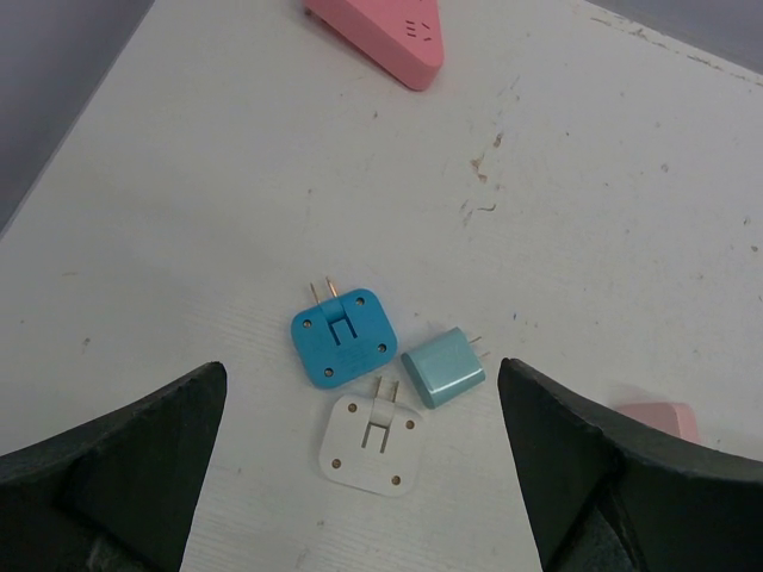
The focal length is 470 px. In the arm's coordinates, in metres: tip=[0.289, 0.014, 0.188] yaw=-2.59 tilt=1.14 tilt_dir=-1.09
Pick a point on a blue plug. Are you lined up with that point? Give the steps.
Blue plug: pixel (342, 336)
Going straight down, the gripper lands at: (333, 399)
Offset right in the image ≈ 0.004 m
Offset up in the image ≈ 0.040 m
Image right, in the arm's axes = (cos(yaw), sin(yaw)) = (cos(-2.59), sin(-2.59)) = (-0.852, -0.524)
Image up, in the arm's axes = (-sin(yaw), cos(yaw)) = (0.524, -0.852)
Move = offset right × image right + offset up × image up = 0.004 × (-0.852, -0.524) + 0.040 × (0.524, -0.852) = (0.018, -0.036) m
Target = tip + move = (0.289, 0.014) + (0.018, -0.036) = (0.307, -0.022) m
Length of the move = √(0.018² + (-0.036)²) = 0.040 m
Lined up (within 0.02 m)? 0.040 ≥ 0.02, so no
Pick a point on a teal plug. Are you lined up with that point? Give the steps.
Teal plug: pixel (444, 368)
Going straight down, the gripper lands at: (333, 399)
Offset right in the image ≈ 0.070 m
Offset up in the image ≈ 0.019 m
Image right, in the arm's axes = (cos(yaw), sin(yaw)) = (cos(-2.59), sin(-2.59)) = (-0.852, -0.524)
Image up, in the arm's axes = (-sin(yaw), cos(yaw)) = (0.524, -0.852)
Move = offset right × image right + offset up × image up = 0.070 × (-0.852, -0.524) + 0.019 × (0.524, -0.852) = (-0.050, -0.053) m
Target = tip + move = (0.289, 0.014) + (-0.050, -0.053) = (0.239, -0.039) m
Length of the move = √((-0.050)² + (-0.053)²) = 0.073 m
Lined up (within 0.02 m)? 0.073 ≥ 0.02, so no
